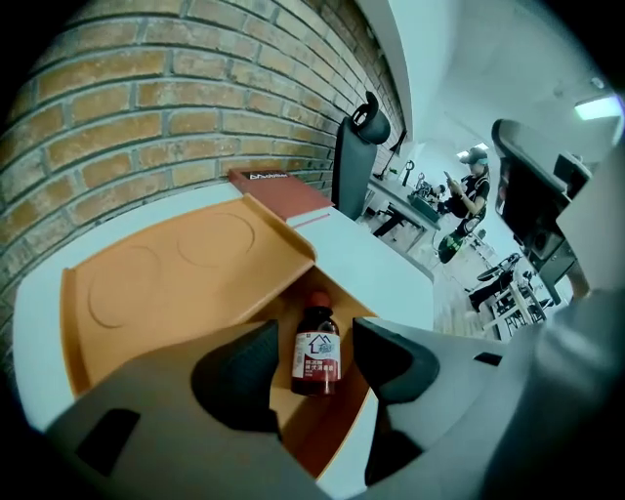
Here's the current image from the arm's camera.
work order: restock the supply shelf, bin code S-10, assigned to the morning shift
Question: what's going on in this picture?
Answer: a gripper is reaching over a white table toward a small red-capped bottle in an open orange box, with a brick wall on the left and a person seated in the background.

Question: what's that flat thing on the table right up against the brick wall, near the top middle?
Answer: it's a flat dark red box or book with some lettering on its edge.

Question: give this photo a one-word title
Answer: workshop

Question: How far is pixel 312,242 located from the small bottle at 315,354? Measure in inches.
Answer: 8.0 in

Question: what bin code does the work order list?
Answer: bin code S-10

